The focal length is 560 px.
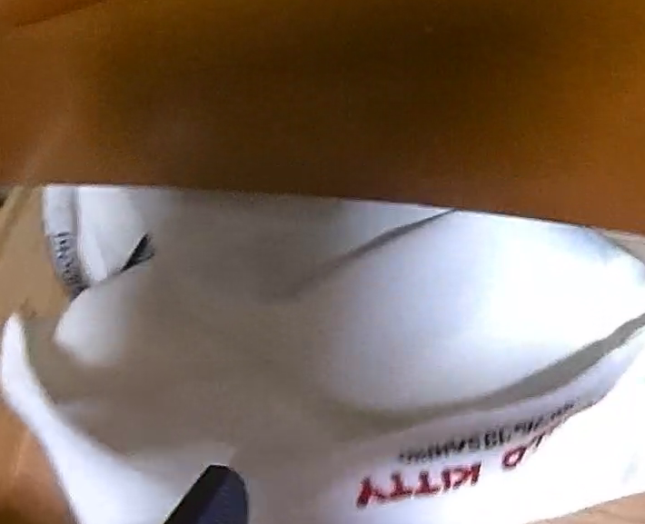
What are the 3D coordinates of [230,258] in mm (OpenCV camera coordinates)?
(-25, -1, 151)

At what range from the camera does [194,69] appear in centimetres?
10.5

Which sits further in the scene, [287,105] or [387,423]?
[387,423]

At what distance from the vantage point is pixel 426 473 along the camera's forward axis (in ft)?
0.466

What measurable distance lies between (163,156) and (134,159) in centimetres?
1.2

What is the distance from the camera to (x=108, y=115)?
5.09 inches

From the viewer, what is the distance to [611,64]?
0.070m

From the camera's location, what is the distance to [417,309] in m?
0.138

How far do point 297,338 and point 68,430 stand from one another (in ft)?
0.283

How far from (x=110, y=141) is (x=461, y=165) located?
0.093 meters

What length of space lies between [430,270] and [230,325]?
5.4cm

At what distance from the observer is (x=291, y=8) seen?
0.084m

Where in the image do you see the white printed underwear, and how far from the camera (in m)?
[411,400], 0.138 m

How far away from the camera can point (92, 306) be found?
0.513 feet

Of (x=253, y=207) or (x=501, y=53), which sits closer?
(x=501, y=53)

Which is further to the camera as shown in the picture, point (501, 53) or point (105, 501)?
point (105, 501)

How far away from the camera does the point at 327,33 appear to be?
0.086 m

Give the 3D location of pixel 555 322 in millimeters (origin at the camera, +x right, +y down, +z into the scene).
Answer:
(60, 16, 135)
